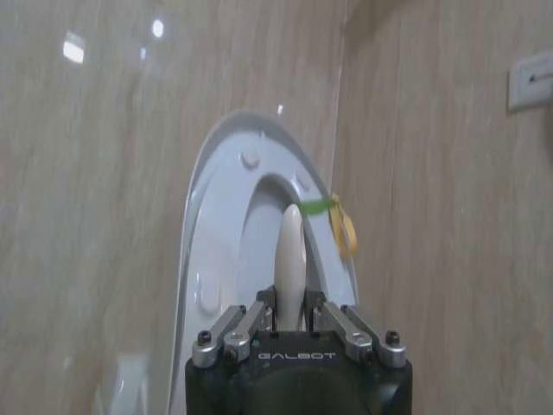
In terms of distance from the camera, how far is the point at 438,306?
730 mm

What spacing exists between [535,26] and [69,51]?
107.3 cm

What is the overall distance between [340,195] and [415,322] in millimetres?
420

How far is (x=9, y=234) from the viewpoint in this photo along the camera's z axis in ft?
1.630

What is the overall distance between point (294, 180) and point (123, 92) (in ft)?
1.379

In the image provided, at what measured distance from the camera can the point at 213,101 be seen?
0.783m

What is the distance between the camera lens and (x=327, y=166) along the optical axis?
107.3 centimetres

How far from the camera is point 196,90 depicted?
0.752 m

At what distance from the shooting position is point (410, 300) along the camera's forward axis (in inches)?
30.94

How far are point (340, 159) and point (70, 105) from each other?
2.742 ft

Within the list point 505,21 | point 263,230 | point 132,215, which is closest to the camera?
point 263,230

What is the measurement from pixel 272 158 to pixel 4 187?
0.485 metres

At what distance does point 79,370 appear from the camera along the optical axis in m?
0.545

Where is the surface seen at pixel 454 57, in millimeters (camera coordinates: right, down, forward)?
(516, -336, 811)

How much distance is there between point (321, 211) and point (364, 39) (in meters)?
0.750

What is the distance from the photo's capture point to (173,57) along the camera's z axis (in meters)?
0.713

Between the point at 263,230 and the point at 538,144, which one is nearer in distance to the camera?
the point at 263,230

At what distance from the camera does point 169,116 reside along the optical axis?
27.65 inches

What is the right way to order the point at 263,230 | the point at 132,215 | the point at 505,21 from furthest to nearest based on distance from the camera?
the point at 505,21 > the point at 132,215 > the point at 263,230

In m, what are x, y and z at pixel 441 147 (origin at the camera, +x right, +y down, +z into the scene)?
(0.469, -0.137, 0.801)

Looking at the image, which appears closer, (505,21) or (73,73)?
(73,73)

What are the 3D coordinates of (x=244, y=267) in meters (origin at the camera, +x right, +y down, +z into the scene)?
(-0.062, 0.076, 0.498)
